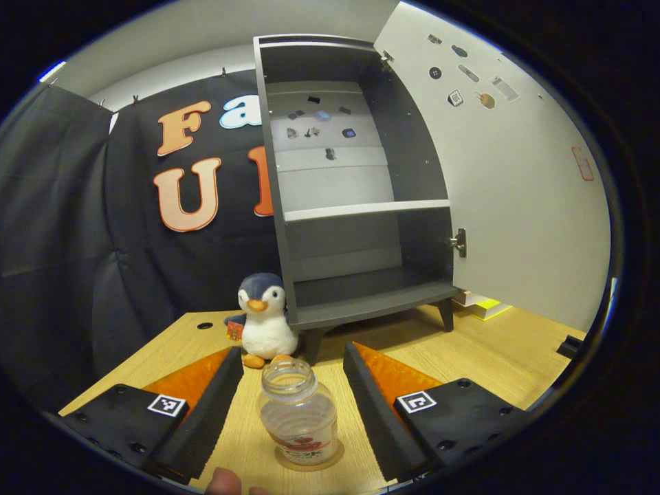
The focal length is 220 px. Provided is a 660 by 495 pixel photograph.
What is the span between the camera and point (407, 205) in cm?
39.3

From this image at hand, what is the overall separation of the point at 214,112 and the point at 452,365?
51.51 inches

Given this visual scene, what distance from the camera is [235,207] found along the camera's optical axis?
78.2cm

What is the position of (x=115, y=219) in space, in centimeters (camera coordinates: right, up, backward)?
(-93.2, 15.1, -63.0)

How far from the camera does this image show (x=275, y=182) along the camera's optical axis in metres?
0.341

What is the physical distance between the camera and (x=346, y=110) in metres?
0.661

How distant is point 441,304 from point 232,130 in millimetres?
1030

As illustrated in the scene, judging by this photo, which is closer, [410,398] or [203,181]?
[410,398]

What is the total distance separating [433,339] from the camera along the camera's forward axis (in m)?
0.450

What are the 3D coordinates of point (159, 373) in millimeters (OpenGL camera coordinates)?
(-374, -335, -312)

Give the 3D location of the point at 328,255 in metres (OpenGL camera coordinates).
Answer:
(-0.005, -0.026, -0.656)

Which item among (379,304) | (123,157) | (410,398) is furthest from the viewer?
(123,157)

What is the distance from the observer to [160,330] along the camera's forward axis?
2.435ft

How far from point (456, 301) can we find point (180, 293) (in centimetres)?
101.9

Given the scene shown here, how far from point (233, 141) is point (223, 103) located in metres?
0.289

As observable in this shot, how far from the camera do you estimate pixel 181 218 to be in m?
0.743

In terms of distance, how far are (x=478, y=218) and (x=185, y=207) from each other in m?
0.951

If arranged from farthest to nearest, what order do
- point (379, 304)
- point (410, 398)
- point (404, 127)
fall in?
point (404, 127)
point (379, 304)
point (410, 398)

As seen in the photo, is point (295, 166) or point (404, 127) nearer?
point (404, 127)

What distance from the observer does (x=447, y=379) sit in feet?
0.971

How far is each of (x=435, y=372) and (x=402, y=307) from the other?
172 millimetres

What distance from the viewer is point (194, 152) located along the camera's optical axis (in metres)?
0.736

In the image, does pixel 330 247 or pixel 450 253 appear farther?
pixel 330 247
